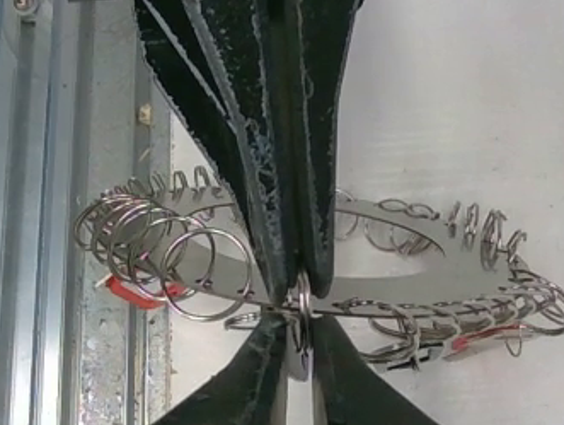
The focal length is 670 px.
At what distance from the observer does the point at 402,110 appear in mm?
303

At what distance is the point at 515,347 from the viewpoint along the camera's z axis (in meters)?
0.266

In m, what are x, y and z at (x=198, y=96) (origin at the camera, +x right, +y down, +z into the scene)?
(-0.020, -0.028, 0.164)

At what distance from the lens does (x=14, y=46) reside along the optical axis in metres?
0.340

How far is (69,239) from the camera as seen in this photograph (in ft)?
1.012

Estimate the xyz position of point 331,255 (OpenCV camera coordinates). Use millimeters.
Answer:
(11, 9, 141)

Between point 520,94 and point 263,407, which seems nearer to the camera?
point 263,407

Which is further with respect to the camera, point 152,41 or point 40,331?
point 40,331

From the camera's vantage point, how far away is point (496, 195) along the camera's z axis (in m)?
0.286

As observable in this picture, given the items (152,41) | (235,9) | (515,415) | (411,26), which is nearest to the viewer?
(235,9)

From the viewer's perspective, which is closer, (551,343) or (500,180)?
(551,343)

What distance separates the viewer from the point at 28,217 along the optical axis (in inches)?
12.34

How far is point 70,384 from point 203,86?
0.181 meters

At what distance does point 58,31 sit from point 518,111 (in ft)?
0.744

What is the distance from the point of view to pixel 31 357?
0.294 meters

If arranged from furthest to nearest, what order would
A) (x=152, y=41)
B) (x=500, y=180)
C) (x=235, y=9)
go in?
1. (x=500, y=180)
2. (x=152, y=41)
3. (x=235, y=9)

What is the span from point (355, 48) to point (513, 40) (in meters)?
0.073

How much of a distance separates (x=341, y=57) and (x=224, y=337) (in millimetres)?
180

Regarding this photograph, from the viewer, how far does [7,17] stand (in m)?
0.346

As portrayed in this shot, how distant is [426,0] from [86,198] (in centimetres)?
18.5

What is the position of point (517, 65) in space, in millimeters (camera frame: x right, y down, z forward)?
(107, -67, 302)

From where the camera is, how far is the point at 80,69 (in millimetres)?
333
